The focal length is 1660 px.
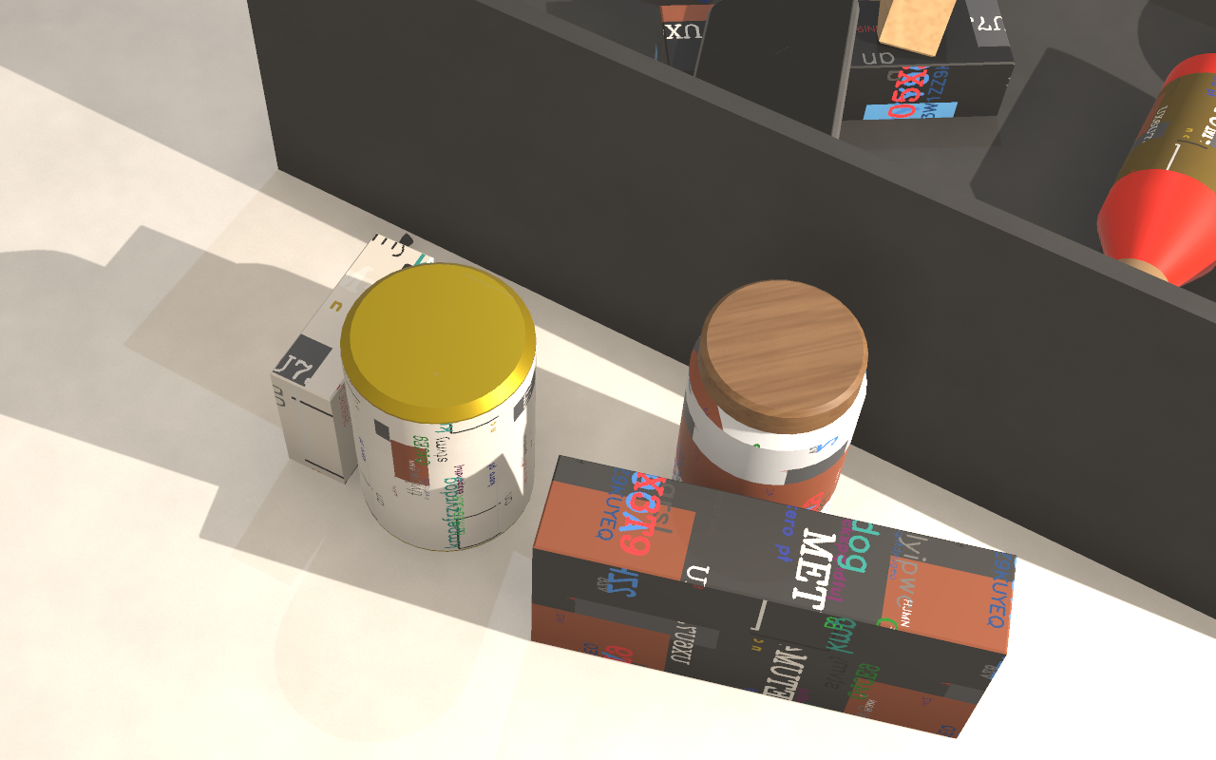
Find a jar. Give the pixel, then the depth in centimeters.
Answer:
(773, 395), 58.6 centimeters

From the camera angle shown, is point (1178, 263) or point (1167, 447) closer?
point (1167, 447)

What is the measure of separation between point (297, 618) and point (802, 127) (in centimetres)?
28.3

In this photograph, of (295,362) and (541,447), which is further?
(541,447)

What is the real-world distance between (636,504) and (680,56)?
0.906 feet

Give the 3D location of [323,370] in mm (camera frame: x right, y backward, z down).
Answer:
(-114, -663, -4)

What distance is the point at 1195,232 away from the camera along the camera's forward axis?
29.24 inches

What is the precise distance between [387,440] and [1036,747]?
28.5 centimetres

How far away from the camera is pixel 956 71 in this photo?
813 mm

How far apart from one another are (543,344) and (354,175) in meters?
0.12

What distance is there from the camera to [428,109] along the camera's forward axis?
707 mm

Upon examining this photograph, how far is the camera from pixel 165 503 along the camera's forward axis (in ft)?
2.31

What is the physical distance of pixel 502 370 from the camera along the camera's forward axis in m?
0.62

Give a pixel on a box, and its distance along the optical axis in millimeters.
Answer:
(769,597), 599 millimeters

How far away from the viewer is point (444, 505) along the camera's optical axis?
0.66 metres

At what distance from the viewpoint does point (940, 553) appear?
24.11 inches

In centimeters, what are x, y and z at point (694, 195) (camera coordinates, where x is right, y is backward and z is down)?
(3.5, -65.9, -7.4)

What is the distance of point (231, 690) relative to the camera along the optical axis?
659mm

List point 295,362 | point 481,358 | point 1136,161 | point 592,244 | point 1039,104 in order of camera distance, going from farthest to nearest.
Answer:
point 1039,104 > point 1136,161 > point 592,244 > point 295,362 > point 481,358
